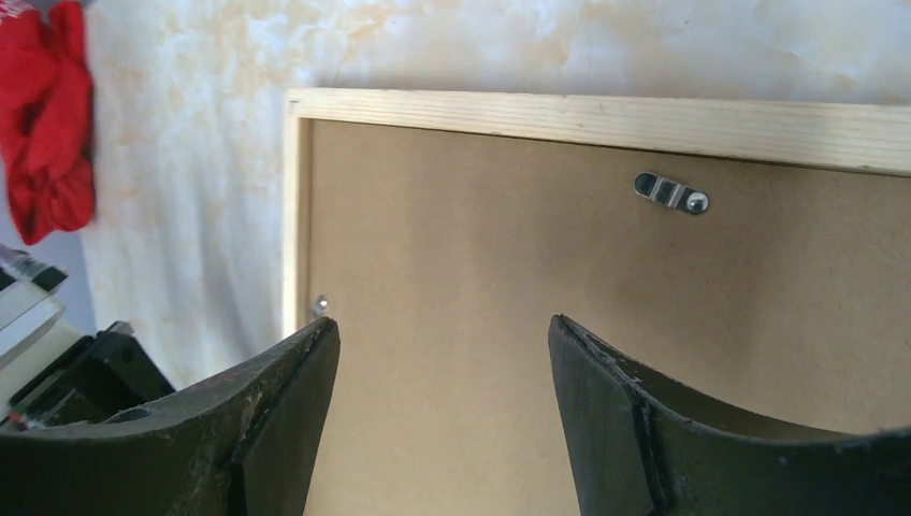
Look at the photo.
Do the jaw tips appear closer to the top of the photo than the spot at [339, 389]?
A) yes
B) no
A
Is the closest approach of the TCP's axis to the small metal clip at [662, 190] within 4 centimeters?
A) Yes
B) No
B
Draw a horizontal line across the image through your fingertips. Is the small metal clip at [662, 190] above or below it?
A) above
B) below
A
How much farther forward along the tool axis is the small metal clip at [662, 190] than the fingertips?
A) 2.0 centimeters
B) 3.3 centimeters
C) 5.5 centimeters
B
